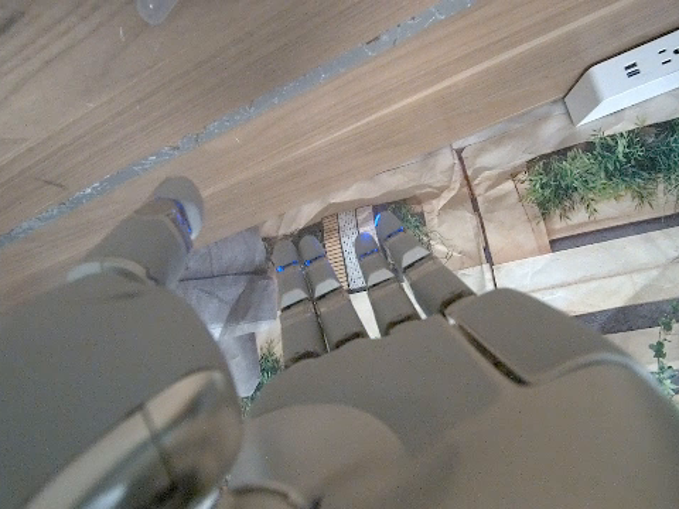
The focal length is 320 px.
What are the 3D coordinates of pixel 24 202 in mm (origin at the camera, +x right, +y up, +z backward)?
(-297, 45, -306)

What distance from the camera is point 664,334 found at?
1.278 ft

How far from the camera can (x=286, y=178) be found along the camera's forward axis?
0.431 m

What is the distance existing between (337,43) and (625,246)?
434 mm

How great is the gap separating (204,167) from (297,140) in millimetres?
103

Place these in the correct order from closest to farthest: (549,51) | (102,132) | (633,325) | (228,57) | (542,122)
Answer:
(228,57), (102,132), (549,51), (633,325), (542,122)

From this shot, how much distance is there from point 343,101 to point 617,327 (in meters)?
0.432

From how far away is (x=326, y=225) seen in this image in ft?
1.728

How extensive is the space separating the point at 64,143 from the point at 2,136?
33mm

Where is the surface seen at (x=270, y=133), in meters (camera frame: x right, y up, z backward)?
(-0.068, 0.111, -0.320)

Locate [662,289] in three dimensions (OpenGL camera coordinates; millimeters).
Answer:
(414, -41, -397)

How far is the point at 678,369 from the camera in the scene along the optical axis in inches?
14.97

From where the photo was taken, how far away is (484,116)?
0.436 meters

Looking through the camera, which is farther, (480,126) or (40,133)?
(480,126)

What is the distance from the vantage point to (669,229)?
40.1cm

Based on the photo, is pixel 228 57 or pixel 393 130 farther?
pixel 393 130

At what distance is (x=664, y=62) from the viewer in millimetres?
368

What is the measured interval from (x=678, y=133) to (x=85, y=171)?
683 mm

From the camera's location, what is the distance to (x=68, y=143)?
253mm

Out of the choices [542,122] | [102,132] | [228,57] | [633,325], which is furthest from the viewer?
[542,122]

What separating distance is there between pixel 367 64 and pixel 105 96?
7.69 inches

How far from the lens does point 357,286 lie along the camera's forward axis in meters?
0.490
